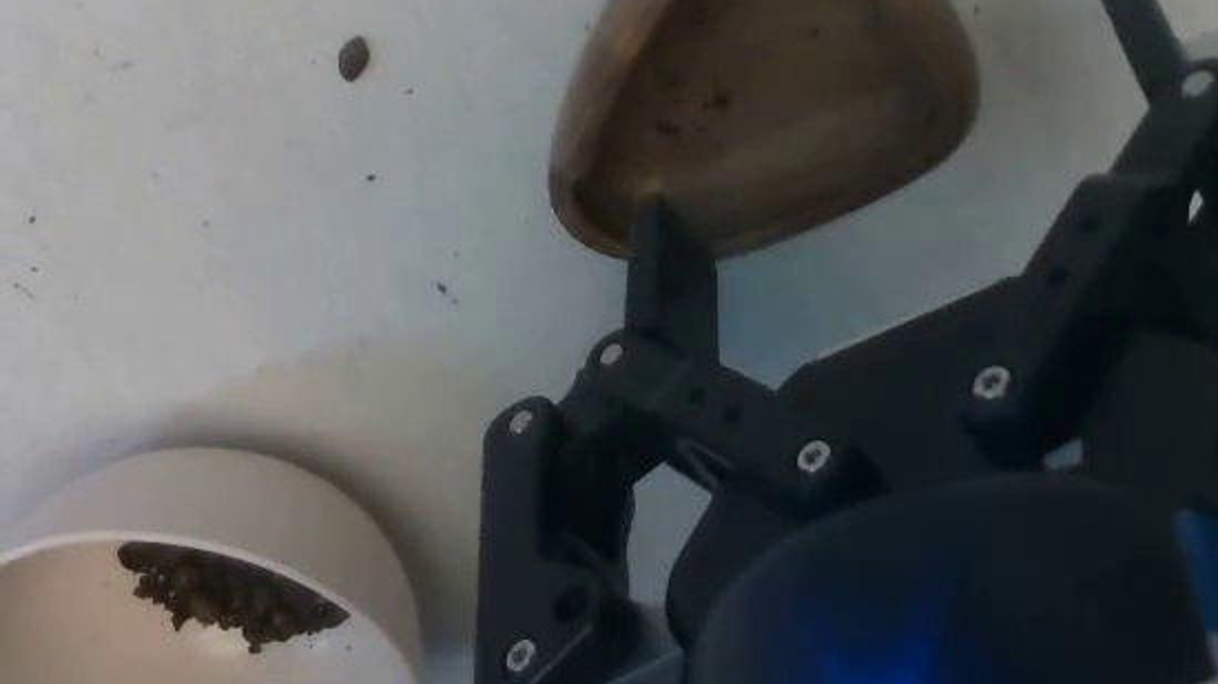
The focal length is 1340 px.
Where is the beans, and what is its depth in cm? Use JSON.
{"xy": [222, 589], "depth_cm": 38.0}
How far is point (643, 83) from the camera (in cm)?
27.6
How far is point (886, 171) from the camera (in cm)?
27.9
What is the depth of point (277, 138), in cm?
30.3
